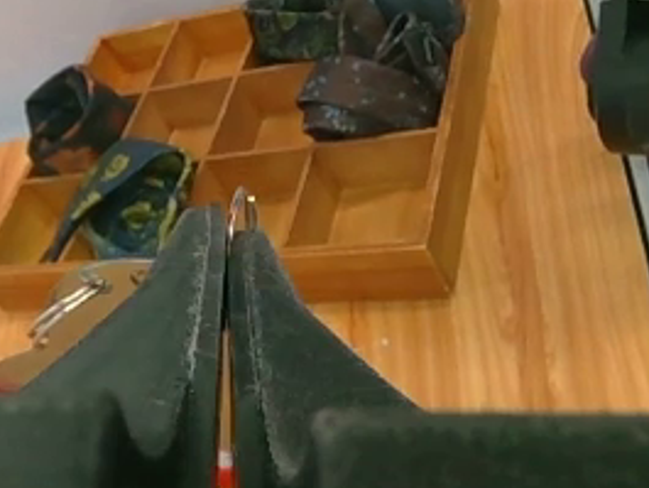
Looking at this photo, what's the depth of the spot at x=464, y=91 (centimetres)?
61.0
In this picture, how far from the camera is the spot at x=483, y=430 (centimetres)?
3.6
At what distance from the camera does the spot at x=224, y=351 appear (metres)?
0.097
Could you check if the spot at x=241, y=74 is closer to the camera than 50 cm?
no
